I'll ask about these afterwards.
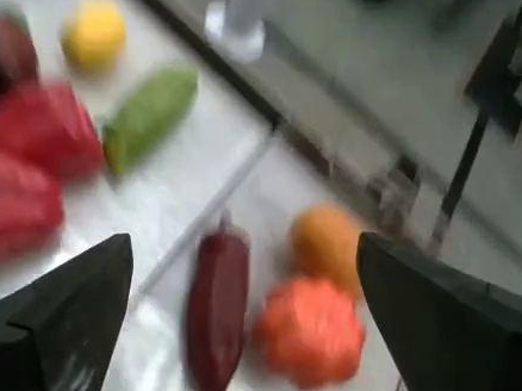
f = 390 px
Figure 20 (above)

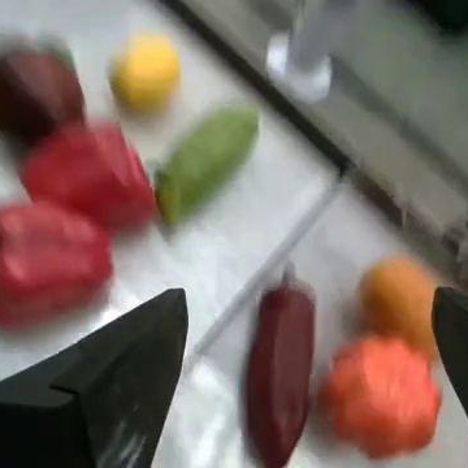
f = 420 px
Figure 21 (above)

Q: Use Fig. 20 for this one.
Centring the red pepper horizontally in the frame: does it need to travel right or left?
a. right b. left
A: a
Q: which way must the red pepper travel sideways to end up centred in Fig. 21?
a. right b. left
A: a
